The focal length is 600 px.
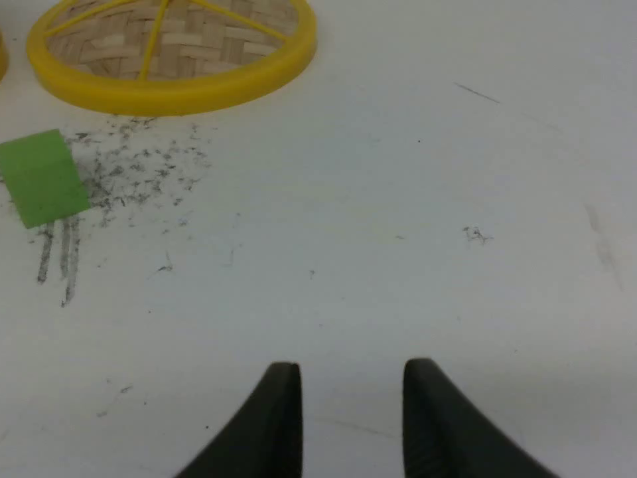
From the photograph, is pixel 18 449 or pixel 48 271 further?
pixel 48 271

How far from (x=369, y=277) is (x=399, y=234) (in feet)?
0.120

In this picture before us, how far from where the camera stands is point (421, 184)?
0.351 meters

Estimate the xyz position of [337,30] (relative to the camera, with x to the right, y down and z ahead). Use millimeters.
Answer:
(16, -174, 507)

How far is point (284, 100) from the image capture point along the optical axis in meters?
0.425

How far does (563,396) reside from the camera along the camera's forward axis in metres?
0.244

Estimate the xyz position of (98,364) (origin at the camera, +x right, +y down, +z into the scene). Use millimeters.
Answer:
(-95, 54, 260)

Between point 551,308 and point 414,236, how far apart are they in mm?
78

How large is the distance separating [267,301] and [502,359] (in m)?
0.110

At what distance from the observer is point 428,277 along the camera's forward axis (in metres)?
0.295

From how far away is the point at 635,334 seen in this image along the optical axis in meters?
0.266

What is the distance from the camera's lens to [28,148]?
12.72 inches

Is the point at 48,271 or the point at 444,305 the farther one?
the point at 48,271

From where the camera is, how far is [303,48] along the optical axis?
0.450 m

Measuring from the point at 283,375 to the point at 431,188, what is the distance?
25.5 cm

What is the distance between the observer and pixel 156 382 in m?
0.253

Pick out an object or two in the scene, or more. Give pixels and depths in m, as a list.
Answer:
- lid (174,59): 0.421 m
